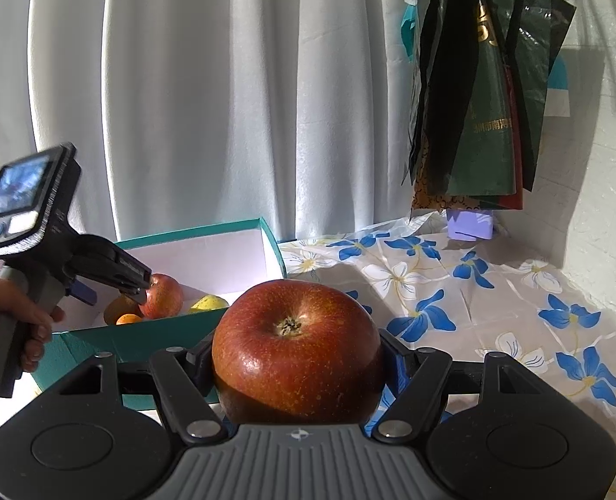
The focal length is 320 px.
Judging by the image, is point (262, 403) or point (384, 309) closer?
point (262, 403)

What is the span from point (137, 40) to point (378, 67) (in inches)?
16.28

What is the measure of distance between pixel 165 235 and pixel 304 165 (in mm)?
276

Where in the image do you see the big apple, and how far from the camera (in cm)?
[297,349], 9.0 cm

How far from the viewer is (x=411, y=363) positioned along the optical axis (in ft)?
0.305

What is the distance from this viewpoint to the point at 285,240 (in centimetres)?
63.4

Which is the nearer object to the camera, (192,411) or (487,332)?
(192,411)

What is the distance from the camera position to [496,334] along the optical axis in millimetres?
336

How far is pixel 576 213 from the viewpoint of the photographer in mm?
386

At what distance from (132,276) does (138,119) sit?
347 mm

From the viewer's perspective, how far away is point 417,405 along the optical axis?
0.063m

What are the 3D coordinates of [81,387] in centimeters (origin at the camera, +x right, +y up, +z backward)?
(-6.1, -3.7, -6.6)

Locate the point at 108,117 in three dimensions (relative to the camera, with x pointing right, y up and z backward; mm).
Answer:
(-323, 220, -427)

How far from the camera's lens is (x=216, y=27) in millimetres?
435

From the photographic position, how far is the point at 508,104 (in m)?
0.285

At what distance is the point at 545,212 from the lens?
18.06 inches

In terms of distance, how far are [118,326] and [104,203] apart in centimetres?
38.4

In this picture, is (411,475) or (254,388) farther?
(254,388)
